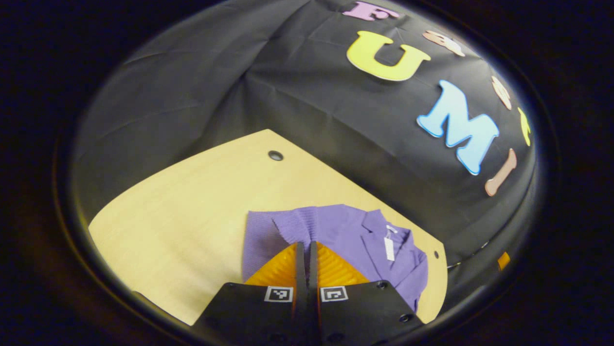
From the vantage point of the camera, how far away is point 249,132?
0.92m

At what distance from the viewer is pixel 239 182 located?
0.39 m

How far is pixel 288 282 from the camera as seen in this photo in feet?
0.24

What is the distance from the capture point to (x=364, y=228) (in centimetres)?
43.5

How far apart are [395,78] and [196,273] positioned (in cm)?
93.3

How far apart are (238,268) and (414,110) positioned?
2.626ft

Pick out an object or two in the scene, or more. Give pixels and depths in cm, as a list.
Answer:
- pale wooden worktop (190, 212): 25.0 cm
- white tag (388, 248): 39.8 cm
- sleeve (292, 227): 15.5 cm

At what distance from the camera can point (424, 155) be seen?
20.31 inches

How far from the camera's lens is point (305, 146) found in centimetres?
76.9

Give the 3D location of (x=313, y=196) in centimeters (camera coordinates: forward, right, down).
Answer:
(47.7, 2.0, 8.1)

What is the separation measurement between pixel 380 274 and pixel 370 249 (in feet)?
0.30

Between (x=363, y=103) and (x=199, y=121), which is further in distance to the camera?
(x=199, y=121)

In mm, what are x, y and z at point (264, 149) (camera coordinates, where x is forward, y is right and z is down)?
(579, -162, -104)

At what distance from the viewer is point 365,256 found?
0.34m

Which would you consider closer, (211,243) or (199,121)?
(211,243)

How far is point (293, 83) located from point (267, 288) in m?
0.85

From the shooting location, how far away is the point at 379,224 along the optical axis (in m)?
0.47
